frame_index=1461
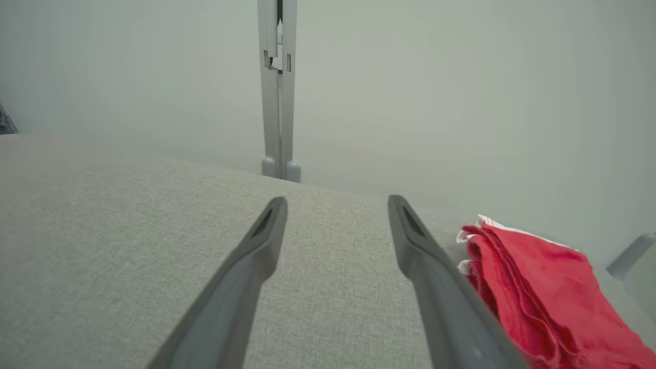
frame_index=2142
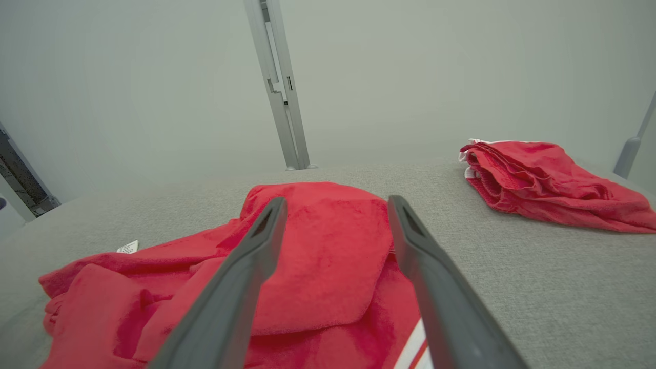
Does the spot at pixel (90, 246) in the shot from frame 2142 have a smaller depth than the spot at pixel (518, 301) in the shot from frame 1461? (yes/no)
no
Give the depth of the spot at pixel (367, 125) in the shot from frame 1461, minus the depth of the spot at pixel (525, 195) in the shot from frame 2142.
33.7cm
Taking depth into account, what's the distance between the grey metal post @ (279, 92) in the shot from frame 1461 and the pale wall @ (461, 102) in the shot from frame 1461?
40.3cm
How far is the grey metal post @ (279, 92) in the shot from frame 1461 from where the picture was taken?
59.8cm
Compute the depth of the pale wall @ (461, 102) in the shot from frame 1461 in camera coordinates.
52.5cm
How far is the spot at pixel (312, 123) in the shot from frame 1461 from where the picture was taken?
61.6cm
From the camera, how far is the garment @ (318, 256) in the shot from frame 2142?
19.7cm
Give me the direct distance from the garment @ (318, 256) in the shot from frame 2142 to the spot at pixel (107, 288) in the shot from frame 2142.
19.6cm
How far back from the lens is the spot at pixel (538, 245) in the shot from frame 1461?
26.4cm
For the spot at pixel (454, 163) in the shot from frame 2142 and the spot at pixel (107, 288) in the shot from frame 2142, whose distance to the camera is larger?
the spot at pixel (454, 163) in the shot from frame 2142
